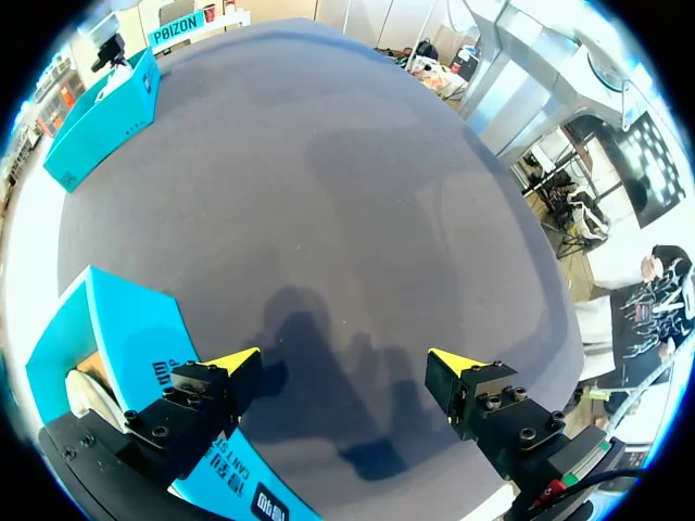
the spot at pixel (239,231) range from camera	25.8 centimetres
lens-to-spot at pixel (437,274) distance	28.6 centimetres
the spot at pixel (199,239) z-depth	24.7 centimetres
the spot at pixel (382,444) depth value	21.5 centimetres
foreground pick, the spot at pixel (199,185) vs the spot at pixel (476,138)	the spot at pixel (199,185)
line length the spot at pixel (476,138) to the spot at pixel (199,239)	56.2 centimetres
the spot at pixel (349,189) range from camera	29.9 centimetres
